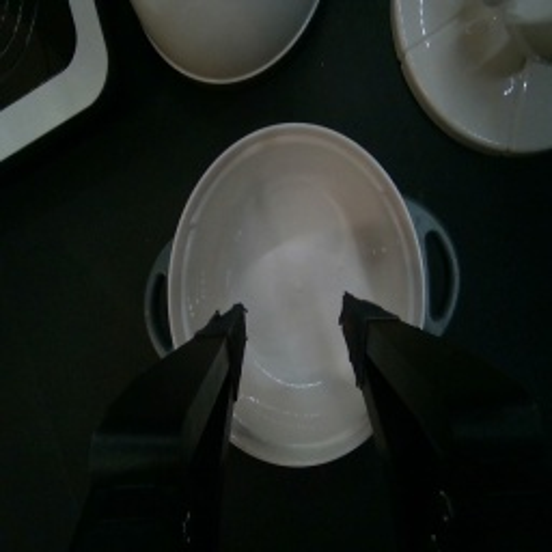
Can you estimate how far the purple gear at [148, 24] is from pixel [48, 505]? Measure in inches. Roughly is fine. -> I can't answer that: there isn't a purple gear in the photo.
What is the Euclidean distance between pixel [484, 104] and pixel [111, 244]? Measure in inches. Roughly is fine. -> Just about 9 inches.
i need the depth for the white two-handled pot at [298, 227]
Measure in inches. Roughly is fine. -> It's roughly 8 inches from the lens.
